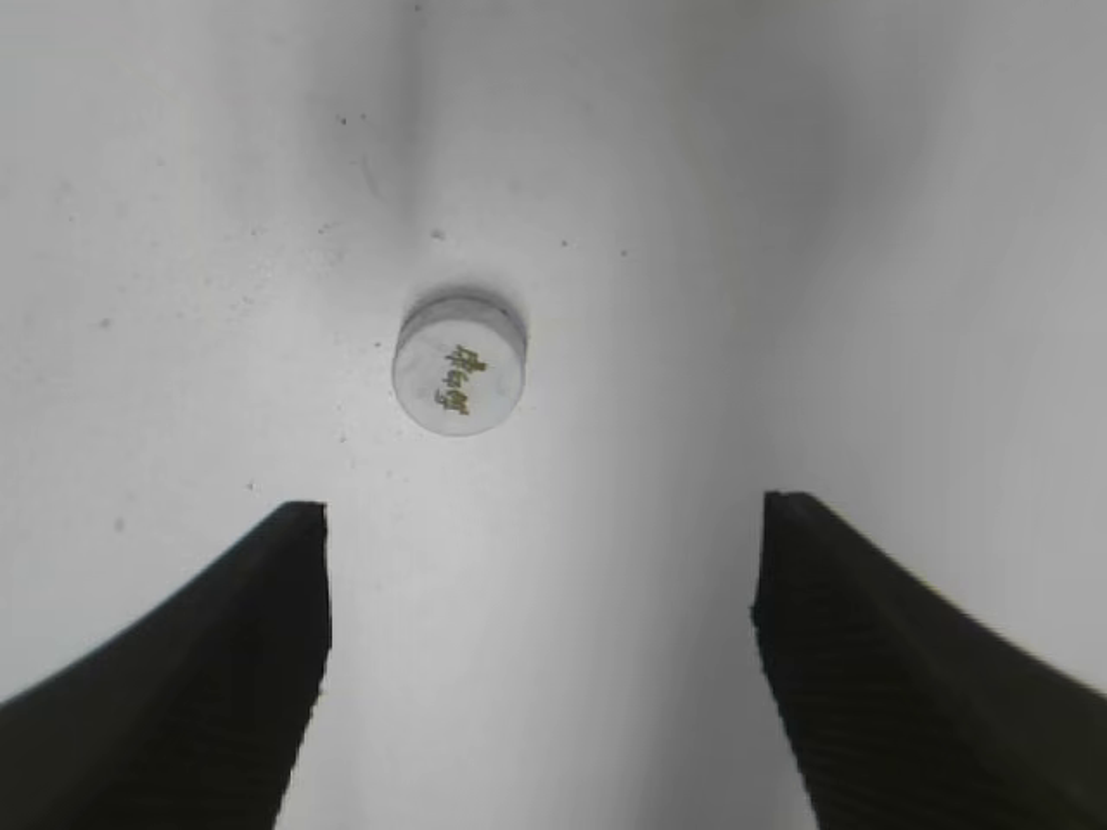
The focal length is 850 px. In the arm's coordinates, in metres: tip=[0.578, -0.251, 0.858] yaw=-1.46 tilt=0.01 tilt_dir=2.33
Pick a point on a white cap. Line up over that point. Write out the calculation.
White cap: pixel (459, 367)
Going straight down, the gripper lands at: (545, 350)
Gap right in the picture: about -0.019 m
Gap up in the picture: about 0.001 m
Picture right, in the arm's axes = (cos(yaw), sin(yaw)) = (cos(-1.46), sin(-1.46)) = (0.111, -0.994)
Picture up, in the arm's axes = (-sin(yaw), cos(yaw)) = (0.994, 0.111)
Move = gap right * picture right + gap up * picture up = -0.019 * (0.111, -0.994) + 0.001 * (0.994, 0.111) = (-0.001, 0.019) m
Goal = tip + move = (0.578, -0.251) + (-0.001, 0.019) = (0.577, -0.232) m
Length of the move = sqrt((-0.001)^2 + 0.019^2) = 0.019 m
Lined up before the move (within 0.02 m)? 0.019 < 0.02, so yes
